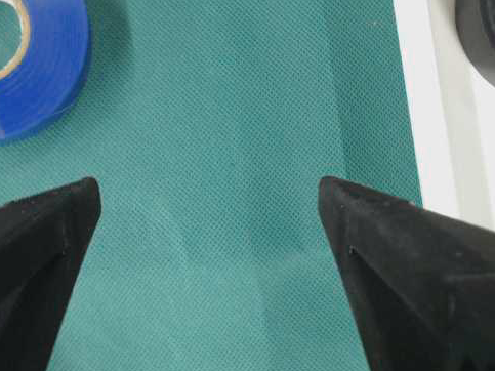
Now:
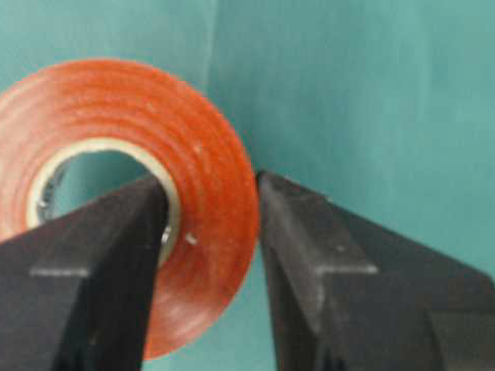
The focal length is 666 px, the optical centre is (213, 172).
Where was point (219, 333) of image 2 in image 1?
out of view
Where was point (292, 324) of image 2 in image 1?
on the gripper
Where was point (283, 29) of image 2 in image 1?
hidden
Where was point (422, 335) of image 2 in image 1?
on the gripper
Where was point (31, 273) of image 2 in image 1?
on the gripper
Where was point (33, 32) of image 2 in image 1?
out of view
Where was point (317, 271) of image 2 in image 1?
on the gripper
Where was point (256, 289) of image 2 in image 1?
out of view
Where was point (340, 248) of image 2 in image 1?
on the gripper
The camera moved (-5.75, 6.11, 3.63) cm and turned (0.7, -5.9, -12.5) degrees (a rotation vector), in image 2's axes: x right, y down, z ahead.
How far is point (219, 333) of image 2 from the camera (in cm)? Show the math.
Match in image 1: out of view, so can't triangulate
Depth by eye ≈ 20.3 cm
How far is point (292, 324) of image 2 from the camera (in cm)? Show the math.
Match in image 1: it moves with the camera, so can't triangulate
Depth by eye ≈ 11.9 cm
